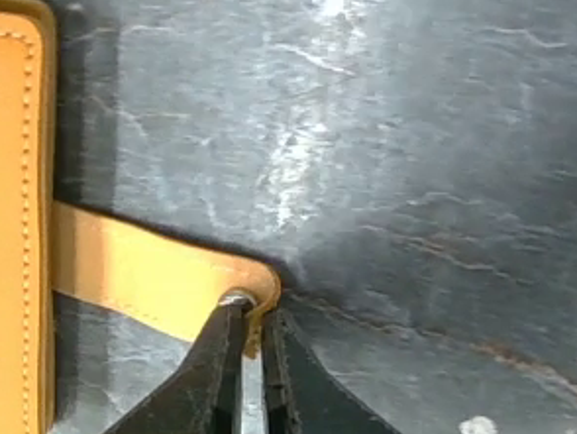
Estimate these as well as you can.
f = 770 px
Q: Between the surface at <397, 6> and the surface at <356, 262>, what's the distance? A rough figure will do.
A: It comes to 5 centimeters.
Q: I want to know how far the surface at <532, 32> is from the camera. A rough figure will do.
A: The surface at <532, 32> sits about 12 centimeters away.
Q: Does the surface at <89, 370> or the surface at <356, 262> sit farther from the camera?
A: The surface at <89, 370> is the farther one.
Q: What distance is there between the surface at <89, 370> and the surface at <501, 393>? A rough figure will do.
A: I get 9 centimeters.
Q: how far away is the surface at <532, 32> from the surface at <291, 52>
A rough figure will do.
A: About 4 centimeters, straight-line.
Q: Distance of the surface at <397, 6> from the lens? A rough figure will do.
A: It's about 13 centimeters away.
